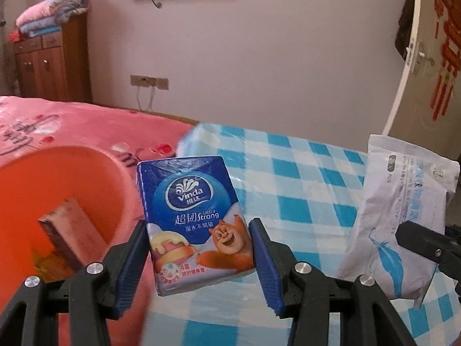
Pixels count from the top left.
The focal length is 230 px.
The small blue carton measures 5 cm across.
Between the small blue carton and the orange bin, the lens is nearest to the small blue carton.
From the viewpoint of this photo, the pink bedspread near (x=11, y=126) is 72 cm away.
